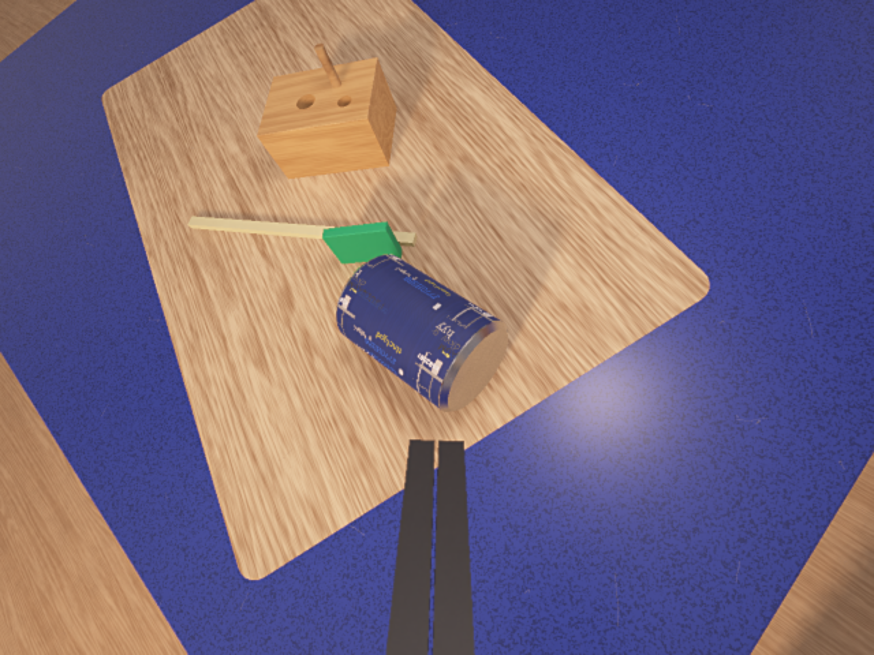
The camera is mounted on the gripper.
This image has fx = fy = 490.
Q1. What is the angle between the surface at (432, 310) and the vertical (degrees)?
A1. 76°

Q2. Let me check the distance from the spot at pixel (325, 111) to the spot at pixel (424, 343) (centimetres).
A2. 27 centimetres

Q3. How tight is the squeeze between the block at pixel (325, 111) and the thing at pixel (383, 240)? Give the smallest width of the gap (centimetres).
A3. 10 centimetres

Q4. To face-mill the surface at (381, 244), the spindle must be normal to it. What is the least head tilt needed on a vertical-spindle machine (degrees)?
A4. 90°

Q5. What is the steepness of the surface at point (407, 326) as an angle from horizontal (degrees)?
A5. 15°

